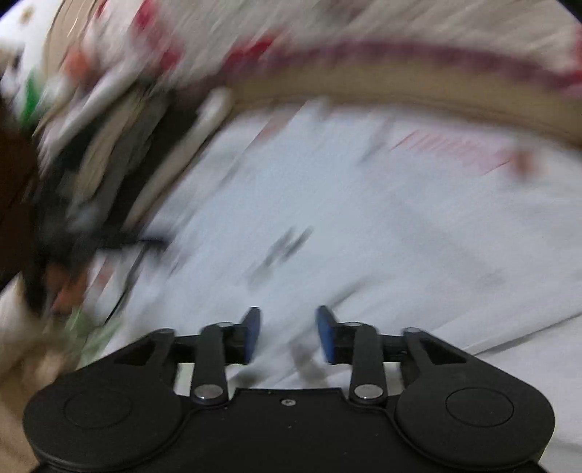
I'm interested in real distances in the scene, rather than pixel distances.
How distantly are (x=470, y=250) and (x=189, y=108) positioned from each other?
1.872 feet

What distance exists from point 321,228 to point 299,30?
0.339 meters

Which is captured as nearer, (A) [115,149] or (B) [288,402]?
(B) [288,402]

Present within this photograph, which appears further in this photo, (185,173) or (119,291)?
(185,173)

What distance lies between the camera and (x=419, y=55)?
27.9 centimetres

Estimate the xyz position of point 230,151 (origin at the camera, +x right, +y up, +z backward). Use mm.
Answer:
(-108, 182, -474)

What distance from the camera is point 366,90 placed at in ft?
1.281

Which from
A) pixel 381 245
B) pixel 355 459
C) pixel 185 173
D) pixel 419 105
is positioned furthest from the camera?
pixel 185 173

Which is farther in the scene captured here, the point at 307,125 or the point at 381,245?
the point at 307,125

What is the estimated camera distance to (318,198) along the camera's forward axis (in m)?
0.315

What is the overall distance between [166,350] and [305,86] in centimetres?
50.2

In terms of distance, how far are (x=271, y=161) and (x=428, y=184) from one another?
23.2 cm

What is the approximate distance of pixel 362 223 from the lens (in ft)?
0.901

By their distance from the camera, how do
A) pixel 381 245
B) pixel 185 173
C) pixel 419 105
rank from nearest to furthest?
1. pixel 381 245
2. pixel 419 105
3. pixel 185 173

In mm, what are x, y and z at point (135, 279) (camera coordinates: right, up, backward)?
(-236, -46, -370)

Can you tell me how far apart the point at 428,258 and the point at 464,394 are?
0.661 feet

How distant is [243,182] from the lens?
1.300ft

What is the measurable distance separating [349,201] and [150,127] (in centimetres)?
41.2

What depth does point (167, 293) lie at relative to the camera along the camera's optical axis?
32.3cm

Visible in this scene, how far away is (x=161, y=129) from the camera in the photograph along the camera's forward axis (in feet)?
1.535

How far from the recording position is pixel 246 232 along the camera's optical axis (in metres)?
0.328

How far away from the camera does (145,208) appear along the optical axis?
49.1cm

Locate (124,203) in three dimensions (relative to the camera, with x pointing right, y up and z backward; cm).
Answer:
(-31.9, 9.0, -45.4)
